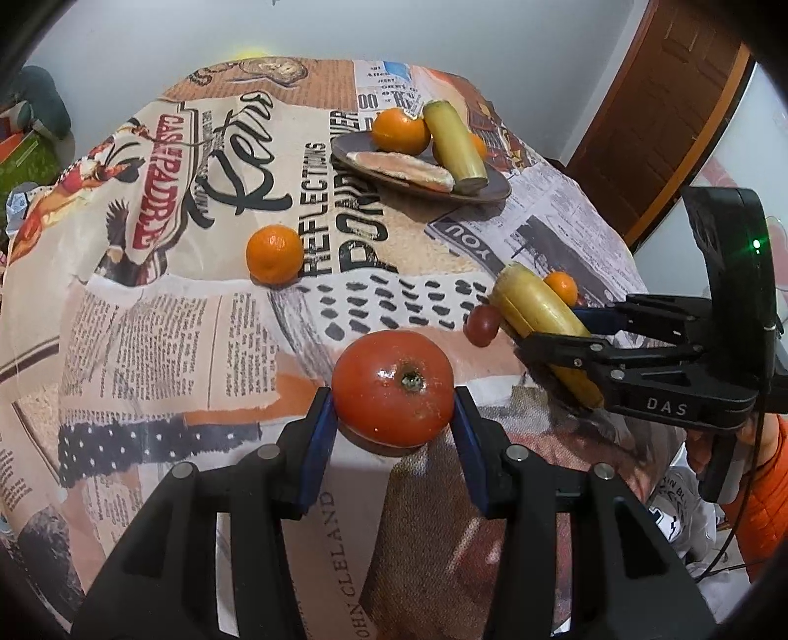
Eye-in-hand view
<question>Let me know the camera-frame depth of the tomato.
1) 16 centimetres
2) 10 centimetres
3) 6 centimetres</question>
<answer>2</answer>
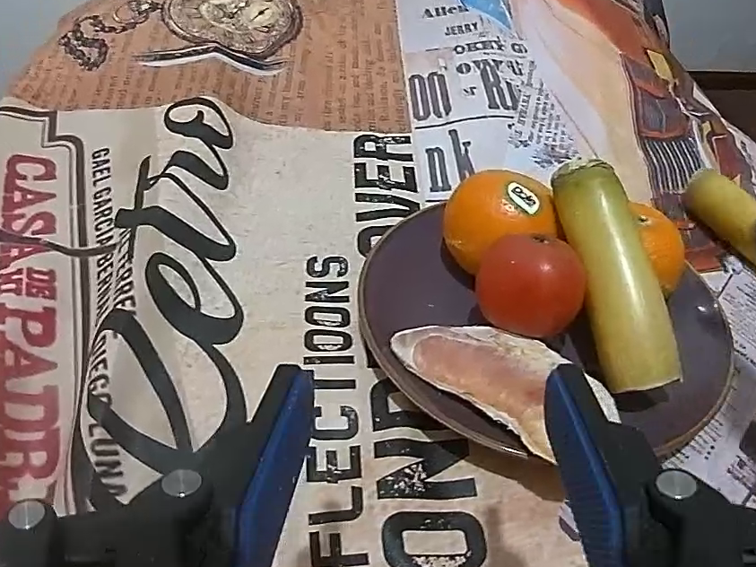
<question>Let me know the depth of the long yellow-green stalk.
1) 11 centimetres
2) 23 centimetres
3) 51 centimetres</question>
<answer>2</answer>
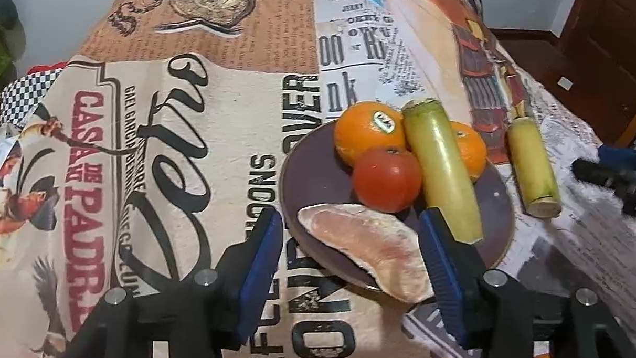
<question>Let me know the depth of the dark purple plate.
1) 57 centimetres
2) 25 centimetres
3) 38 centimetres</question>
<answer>2</answer>
